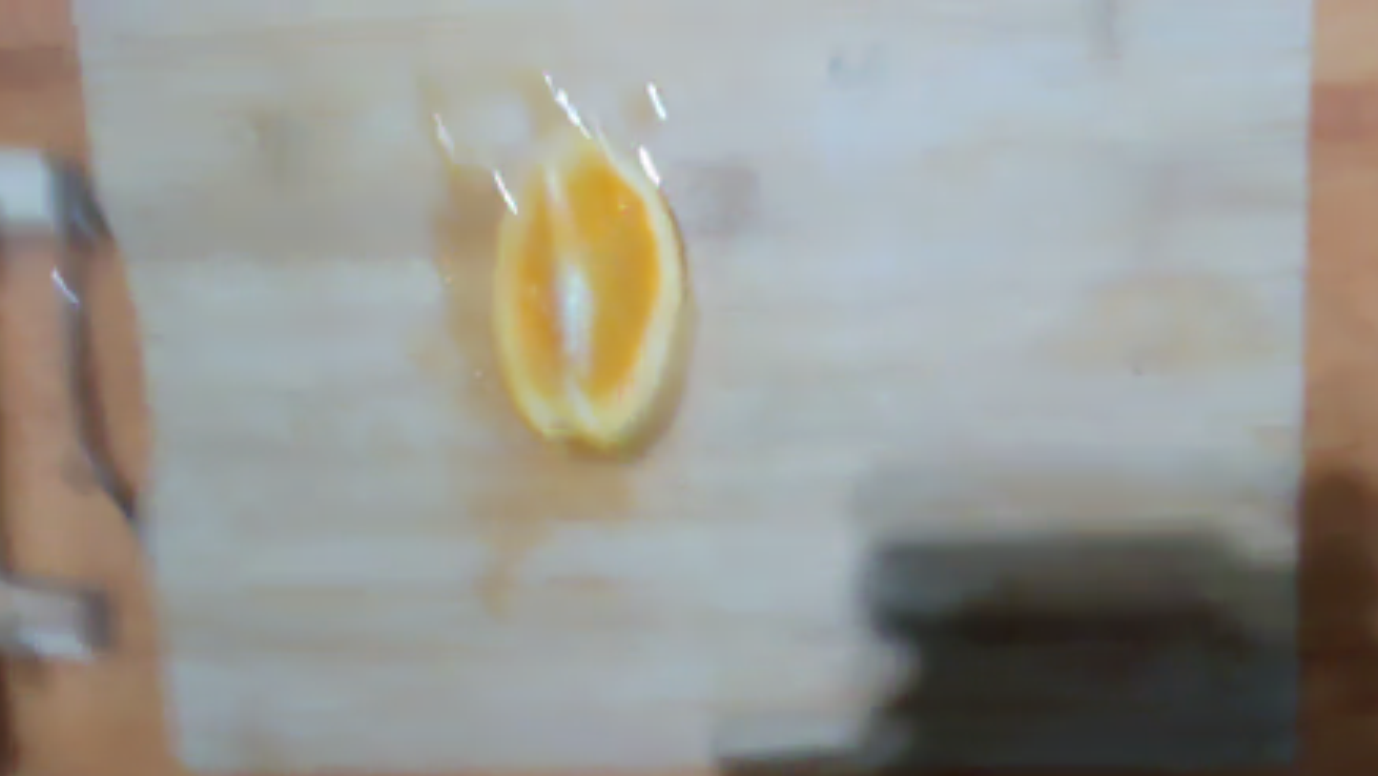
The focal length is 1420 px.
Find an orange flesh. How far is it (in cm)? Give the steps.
Location: (600, 241)
Opposite edges: (522, 273), (657, 286)
Span in the image = √((657 - 522)² + (286 - 273)²) = 136 px
Actual span ≈ 3.6 cm
Depth = focal length · actual span / span in the image = 1420 · 3.6 / 136 = 37.6 cm
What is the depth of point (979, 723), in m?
0.416
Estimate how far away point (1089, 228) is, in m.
0.383
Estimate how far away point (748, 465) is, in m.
0.407
